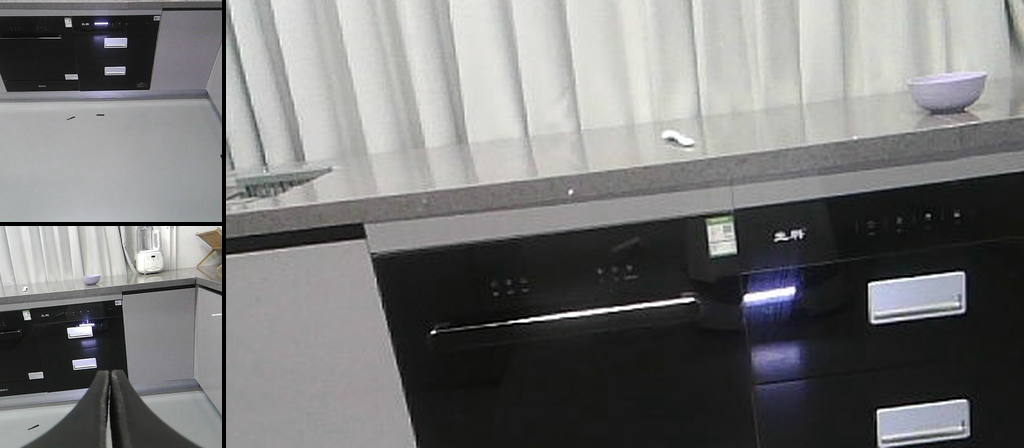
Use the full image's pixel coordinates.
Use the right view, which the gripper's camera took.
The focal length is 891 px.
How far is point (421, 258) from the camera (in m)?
1.435
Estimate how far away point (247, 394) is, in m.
1.486
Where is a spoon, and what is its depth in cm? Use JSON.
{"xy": [678, 139], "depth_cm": 159.9}
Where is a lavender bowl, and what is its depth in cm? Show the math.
Location: (946, 91)
Edge pixels: (911, 93), (982, 93)
Size in pixels = 982 − 911 = 71 px
Real size ≈ 11.7 cm
Distance from the camera = focal length × real size ÷ size in pixels = 891 × 11.7 ÷ 71 = 146.8 cm
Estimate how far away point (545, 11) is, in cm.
192.2
